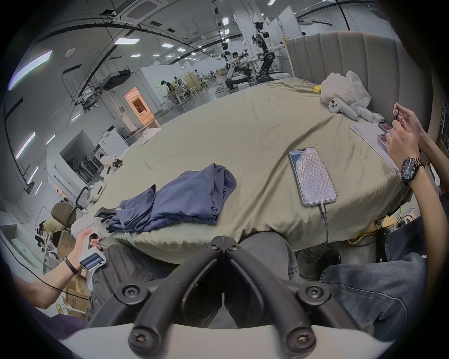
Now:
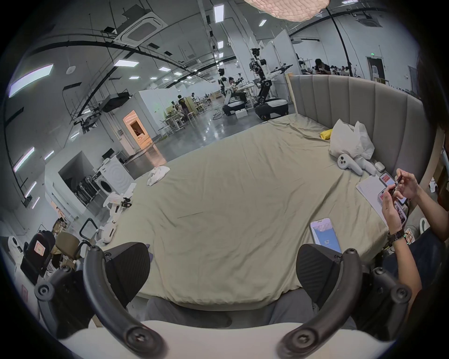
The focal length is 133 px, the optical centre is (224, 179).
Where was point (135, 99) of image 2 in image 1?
[137, 76]
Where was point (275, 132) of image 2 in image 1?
[267, 89]
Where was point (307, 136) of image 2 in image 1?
[299, 90]
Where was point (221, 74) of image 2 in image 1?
[224, 48]
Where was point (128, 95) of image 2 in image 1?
[129, 72]
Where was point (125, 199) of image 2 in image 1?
[117, 160]
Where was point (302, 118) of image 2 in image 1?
[298, 79]
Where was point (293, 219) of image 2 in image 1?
[269, 148]
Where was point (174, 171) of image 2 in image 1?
[165, 130]
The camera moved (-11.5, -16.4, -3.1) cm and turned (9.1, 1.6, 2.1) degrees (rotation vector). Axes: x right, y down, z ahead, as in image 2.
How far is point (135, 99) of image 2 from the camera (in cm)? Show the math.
Same point in image 1: (137, 76)
Lens distortion: too large to triangulate
Estimated depth ~ 482.2 cm
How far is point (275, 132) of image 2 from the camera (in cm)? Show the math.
Same point in image 1: (267, 89)
Lens distortion: too large to triangulate
Estimated depth ~ 87.2 cm
